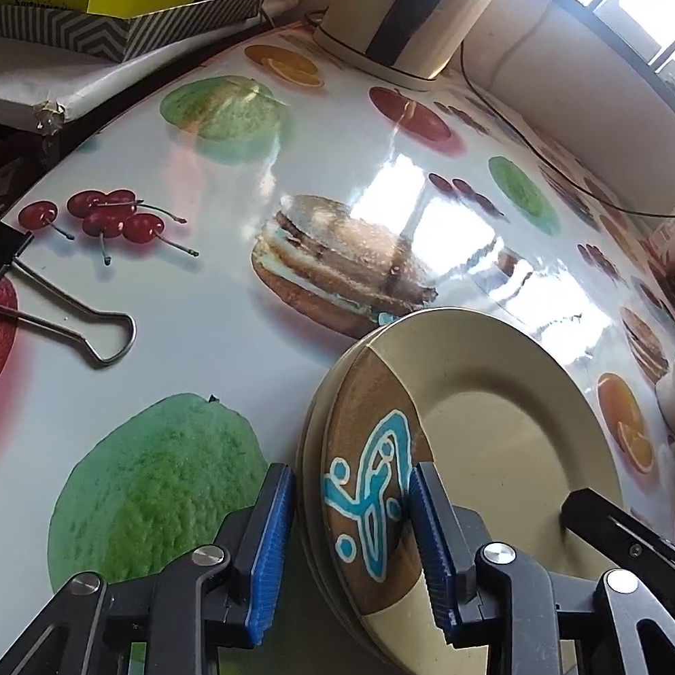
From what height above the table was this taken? It's 135 millimetres up.
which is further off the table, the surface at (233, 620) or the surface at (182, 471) The surface at (233, 620) is higher.
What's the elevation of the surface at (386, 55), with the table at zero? Its height is 27 millimetres.
